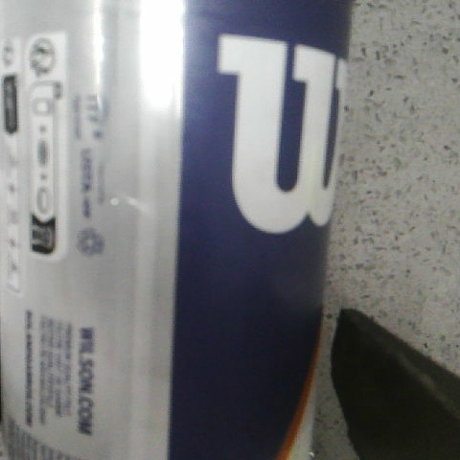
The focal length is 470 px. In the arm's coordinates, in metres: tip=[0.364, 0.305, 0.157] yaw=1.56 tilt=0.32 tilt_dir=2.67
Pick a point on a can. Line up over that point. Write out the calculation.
Can: at (168, 128)
Going straight down, the gripper lands at: (181, 347)
Error right in the picture ~ -0.009 m
Error up in the picture ~ 0.048 m
Picture right, in the arm's axes = (cos(yaw), sin(yaw)) = (cos(1.56), sin(1.56)) = (0.011, 1.000)
Picture up, in the arm's axes = (-sin(yaw), cos(yaw)) = (-1.000, 0.011)
Move = error right * picture right + error up * picture up = -0.009 * (0.011, 1.000) + 0.048 * (-1.000, 0.011) = (-0.048, -0.008) m
New position = tip + move = (0.364, 0.305) + (-0.048, -0.008) = (0.316, 0.297) m
Length of the move = sqrt((-0.048)**2 + (-0.008)**2) = 0.049 m
Lined up already (within 0.02 m)? 0.049 >= 0.02, so no
